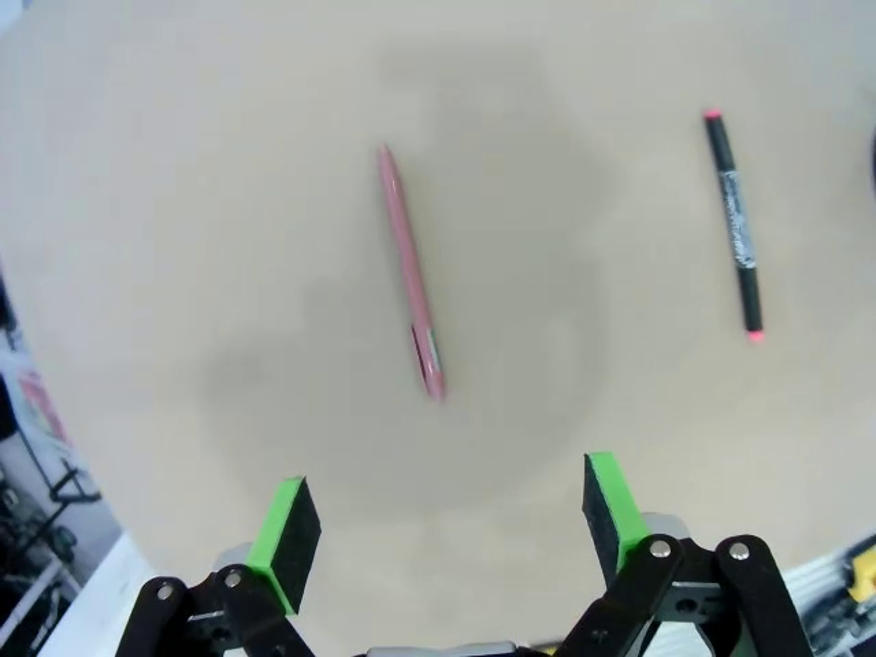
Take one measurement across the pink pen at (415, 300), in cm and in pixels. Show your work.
True size: about 14.4 cm
Edge pixels: (383, 145), (436, 398)
Apparent size = sqrt((436 - 383)^2 + (398 - 145)^2) = 258 px
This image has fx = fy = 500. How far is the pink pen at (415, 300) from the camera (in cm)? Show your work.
Depth = focal length * true size / apparent size = 500 * 14.4 / 258 = 27.9 cm
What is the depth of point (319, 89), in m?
0.232
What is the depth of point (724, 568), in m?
0.082
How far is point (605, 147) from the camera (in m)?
0.234
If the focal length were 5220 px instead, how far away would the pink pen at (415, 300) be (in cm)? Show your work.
Depth = focal length * true size / apparent size = 5220 * 14.4 / 258 = 291.3 cm
